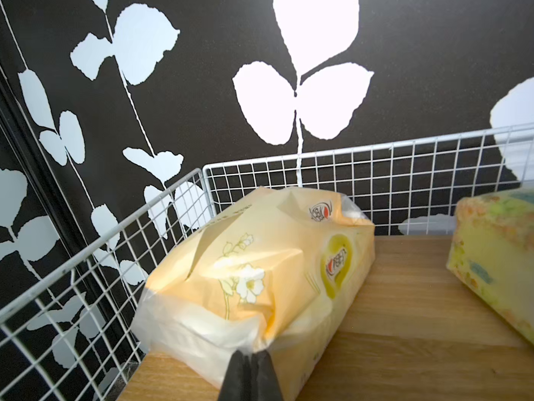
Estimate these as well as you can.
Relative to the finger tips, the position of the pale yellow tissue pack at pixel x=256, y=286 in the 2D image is higher.
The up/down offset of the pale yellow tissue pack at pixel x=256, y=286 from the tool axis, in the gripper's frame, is 0.6 inches up.
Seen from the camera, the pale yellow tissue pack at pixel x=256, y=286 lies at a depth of 4.2 inches.
